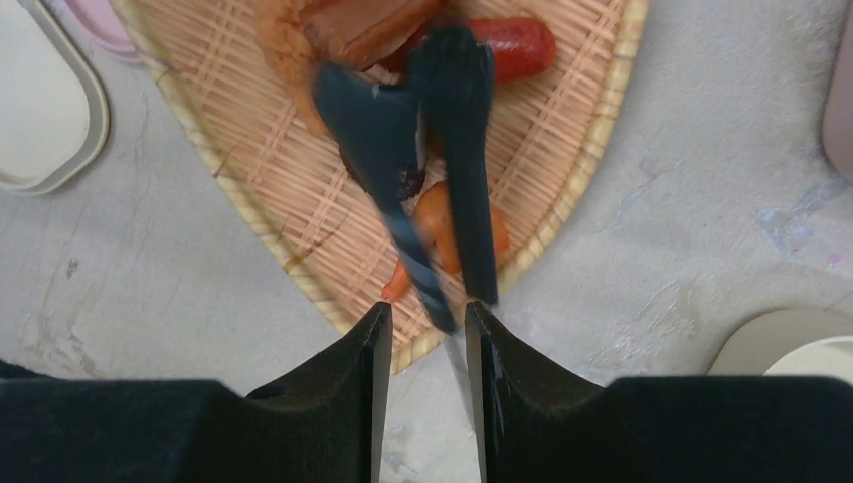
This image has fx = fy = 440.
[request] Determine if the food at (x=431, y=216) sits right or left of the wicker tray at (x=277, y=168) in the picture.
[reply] right
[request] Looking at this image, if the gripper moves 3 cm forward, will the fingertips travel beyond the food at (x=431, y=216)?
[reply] No
